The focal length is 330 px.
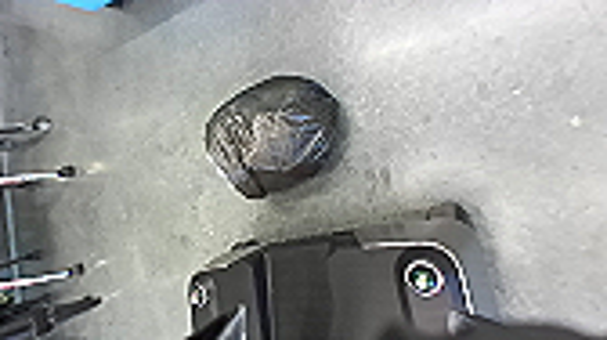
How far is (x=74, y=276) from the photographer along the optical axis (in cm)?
173.2

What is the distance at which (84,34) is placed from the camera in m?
1.54

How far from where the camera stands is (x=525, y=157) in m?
0.67

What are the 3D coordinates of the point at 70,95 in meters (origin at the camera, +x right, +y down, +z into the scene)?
(-1.178, -0.376, 1.652)

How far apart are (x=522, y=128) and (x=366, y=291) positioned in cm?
46.7

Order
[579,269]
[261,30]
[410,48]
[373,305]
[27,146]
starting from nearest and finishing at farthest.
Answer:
[373,305]
[579,269]
[410,48]
[261,30]
[27,146]

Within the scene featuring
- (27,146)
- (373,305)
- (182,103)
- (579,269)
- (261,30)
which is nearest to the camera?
(373,305)

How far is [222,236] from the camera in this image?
3.735ft

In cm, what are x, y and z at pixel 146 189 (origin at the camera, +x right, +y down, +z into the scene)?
(-64.9, 8.4, 135.4)

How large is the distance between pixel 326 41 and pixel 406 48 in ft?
0.72

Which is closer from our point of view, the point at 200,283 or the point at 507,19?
the point at 507,19

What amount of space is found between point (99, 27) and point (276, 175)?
1.28 metres

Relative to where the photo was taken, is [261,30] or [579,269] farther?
[261,30]

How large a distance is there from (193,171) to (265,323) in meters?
0.67

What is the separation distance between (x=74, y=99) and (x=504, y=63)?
183.5 centimetres

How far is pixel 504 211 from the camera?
2.280 ft

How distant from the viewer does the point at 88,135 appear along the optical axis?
5.175 ft

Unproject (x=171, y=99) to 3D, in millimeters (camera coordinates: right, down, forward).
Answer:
(-498, -268, 1239)

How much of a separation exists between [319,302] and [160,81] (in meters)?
1.04

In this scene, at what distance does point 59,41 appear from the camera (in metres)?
1.68

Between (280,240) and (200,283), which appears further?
(280,240)

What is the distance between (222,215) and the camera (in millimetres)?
1132

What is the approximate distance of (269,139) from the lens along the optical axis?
0.76 meters
